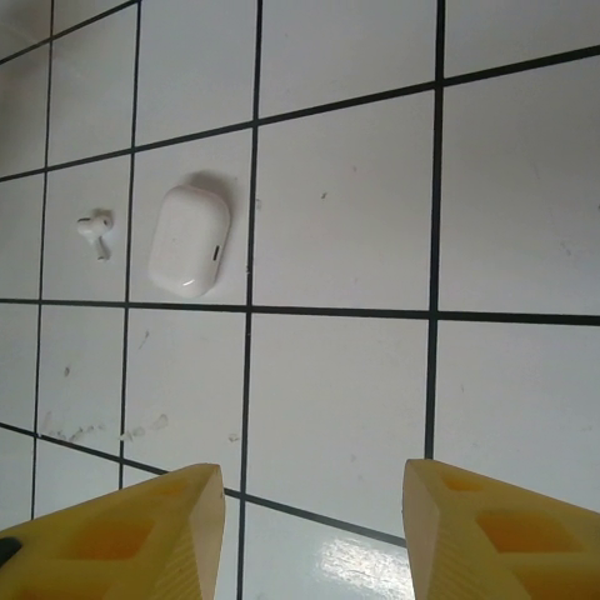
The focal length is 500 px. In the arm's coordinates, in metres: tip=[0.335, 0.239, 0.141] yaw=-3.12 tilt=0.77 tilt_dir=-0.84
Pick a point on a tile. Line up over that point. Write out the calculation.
Tile: at (343, 215)
Where the gripper would land: (480, 413)
Gap right in the image ≈ -0.058 m
Gap up in the image ≈ 0.091 m
Image right, in the arm's axes = (cos(yaw), sin(yaw)) = (cos(-3.12), sin(-3.12)) = (-1.000, -0.022)
Image up, in the arm's axes = (-sin(yaw), cos(yaw)) = (0.022, -1.000)
Move = gap right × image right + gap up × image up = -0.058 × (-1.000, -0.022) + 0.091 × (0.022, -1.000) = (0.060, -0.090) m
Target = tip + move = (0.335, 0.239) + (0.060, -0.090) = (0.395, 0.149) m
Length of the move = √(0.060² + (-0.090)²) = 0.108 m
Lined up already (within 0.02 m)? 0.108 ≥ 0.02, so no
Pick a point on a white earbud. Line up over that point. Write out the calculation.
White earbud: at (93, 228)
Where the gripper would land: (480, 413)
Gap right in the image ≈ -0.237 m
Gap up in the image ≈ 0.110 m
Image right, in the arm's axes = (cos(yaw), sin(yaw)) = (cos(-3.12), sin(-3.12)) = (-1.000, -0.022)
Image up, in the arm's axes = (-sin(yaw), cos(yaw)) = (0.022, -1.000)
Move = gap right × image right + gap up × image up = -0.237 × (-1.000, -0.022) + 0.110 × (0.022, -1.000) = (0.239, -0.105) m
Target = tip + move = (0.335, 0.239) + (0.239, -0.105) = (0.574, 0.134) m
Length of the move = √(0.239² + (-0.105)²) = 0.261 m
Lined up already (within 0.02 m)? 0.261 ≥ 0.02, so no
